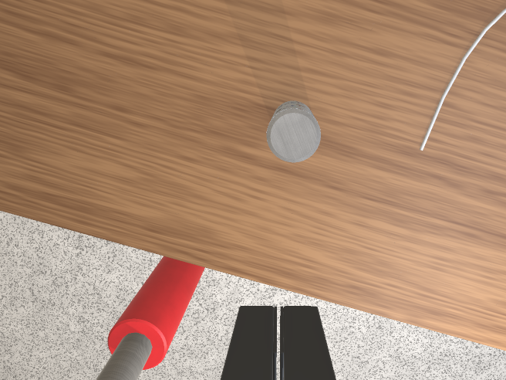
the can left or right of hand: right
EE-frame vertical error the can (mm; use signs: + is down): -9
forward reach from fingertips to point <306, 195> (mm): 407
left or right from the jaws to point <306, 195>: right
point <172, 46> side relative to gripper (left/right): left
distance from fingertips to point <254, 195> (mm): 423
